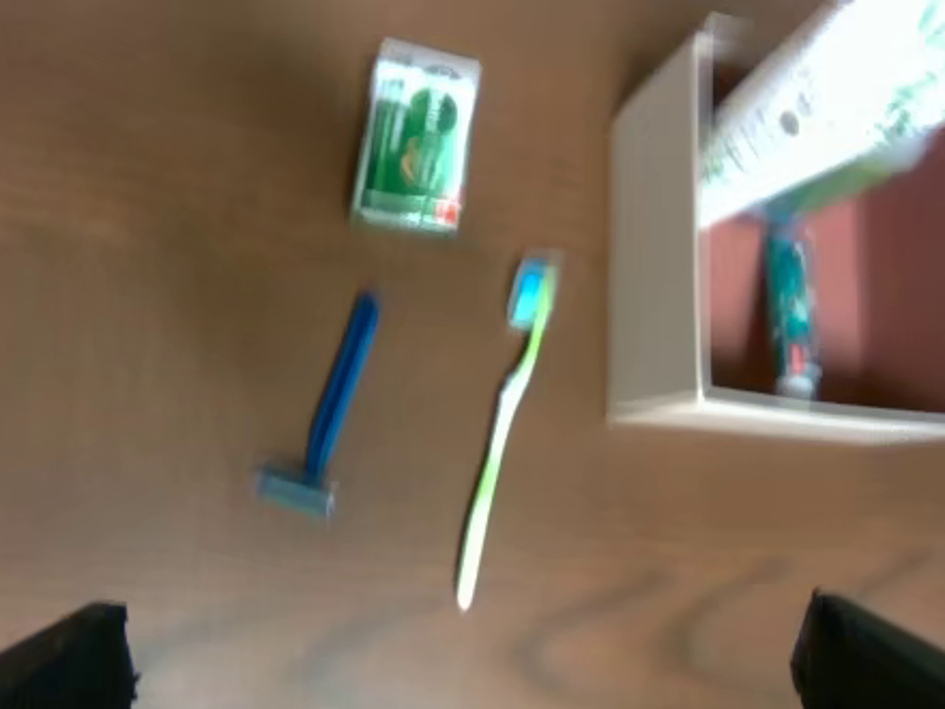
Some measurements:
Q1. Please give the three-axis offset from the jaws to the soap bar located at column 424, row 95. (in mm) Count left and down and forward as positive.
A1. [+14, -49, +334]

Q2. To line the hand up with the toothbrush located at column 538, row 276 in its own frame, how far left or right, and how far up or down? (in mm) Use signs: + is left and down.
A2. [-50, +47]

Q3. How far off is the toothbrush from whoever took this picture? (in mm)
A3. 402

